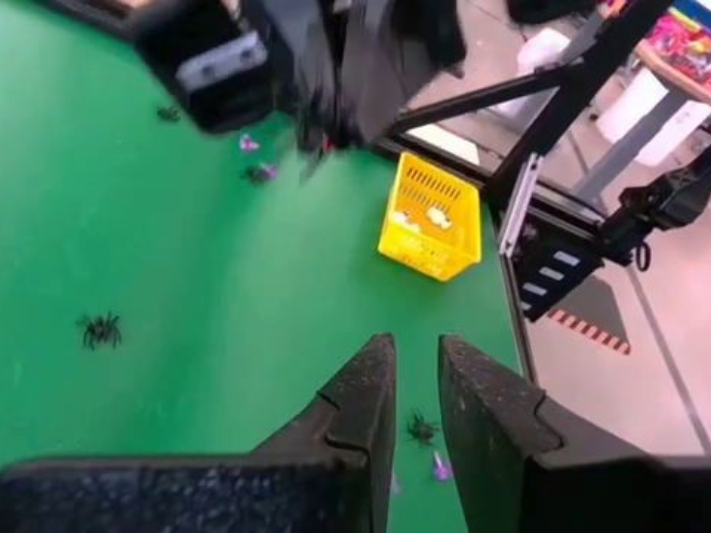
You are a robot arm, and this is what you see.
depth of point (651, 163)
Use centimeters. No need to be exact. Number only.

307

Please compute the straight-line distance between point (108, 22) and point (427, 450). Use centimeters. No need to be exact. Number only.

62

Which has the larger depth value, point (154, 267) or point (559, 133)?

point (559, 133)

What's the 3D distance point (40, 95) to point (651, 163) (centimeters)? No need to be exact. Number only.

348

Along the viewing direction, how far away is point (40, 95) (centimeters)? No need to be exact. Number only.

49

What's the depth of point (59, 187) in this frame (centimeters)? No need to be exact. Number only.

42

